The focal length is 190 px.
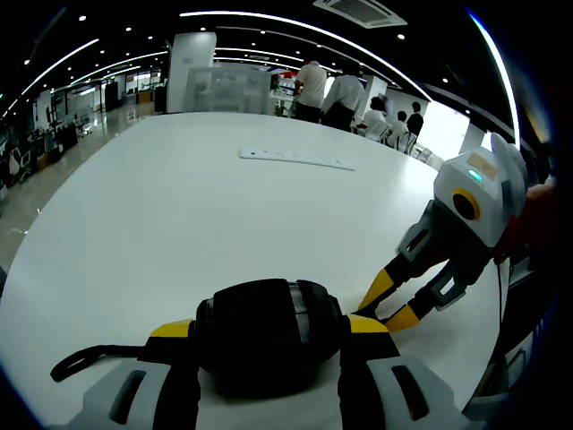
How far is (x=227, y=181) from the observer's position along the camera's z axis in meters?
0.295

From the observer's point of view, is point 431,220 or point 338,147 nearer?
point 431,220

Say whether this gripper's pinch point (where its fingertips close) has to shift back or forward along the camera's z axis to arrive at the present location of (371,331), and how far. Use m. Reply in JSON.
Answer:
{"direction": "back", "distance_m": 0.036}

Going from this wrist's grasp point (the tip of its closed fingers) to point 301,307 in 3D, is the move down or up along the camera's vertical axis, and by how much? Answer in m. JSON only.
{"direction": "up", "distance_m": 0.020}

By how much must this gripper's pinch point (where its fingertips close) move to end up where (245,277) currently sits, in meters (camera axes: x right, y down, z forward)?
(-0.033, -0.009, 0.062)

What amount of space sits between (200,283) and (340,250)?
0.165 m

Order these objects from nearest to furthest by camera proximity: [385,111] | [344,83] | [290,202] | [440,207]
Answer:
[440,207] → [290,202] → [344,83] → [385,111]

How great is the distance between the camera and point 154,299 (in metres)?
0.137

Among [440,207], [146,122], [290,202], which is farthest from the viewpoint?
[146,122]

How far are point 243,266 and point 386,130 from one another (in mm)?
3713

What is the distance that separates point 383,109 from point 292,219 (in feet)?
12.781

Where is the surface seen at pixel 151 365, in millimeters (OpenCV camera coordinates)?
(-50, 56, 48)

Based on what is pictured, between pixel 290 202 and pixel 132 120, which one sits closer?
pixel 290 202

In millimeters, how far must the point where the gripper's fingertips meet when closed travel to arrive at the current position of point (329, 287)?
87

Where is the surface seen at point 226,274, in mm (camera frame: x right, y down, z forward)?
(-47, 46, 175)

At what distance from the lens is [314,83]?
2.014 metres

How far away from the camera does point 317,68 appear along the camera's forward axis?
1876mm

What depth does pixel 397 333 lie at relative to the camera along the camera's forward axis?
149 millimetres

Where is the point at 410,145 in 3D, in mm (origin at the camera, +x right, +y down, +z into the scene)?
(2578, -1549, 2748)

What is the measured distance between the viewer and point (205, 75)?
0.723m

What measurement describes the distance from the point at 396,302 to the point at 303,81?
2.790 meters

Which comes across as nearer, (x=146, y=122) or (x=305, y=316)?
(x=305, y=316)

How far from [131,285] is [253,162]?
0.305m

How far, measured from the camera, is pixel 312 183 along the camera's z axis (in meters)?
0.343

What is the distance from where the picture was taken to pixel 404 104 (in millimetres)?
4096

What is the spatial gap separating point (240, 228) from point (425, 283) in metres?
0.275

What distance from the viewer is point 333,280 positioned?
0.629ft
